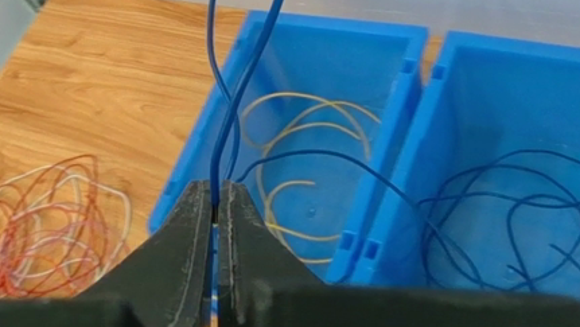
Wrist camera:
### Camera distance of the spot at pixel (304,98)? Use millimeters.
568 mm

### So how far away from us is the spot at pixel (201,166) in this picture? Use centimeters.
45.5 cm

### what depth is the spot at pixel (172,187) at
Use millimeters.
435 mm

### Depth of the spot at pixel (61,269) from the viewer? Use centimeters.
56.1 cm

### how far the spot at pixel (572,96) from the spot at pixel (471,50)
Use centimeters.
7.4 cm

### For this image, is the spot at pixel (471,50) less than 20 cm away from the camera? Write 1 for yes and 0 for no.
0

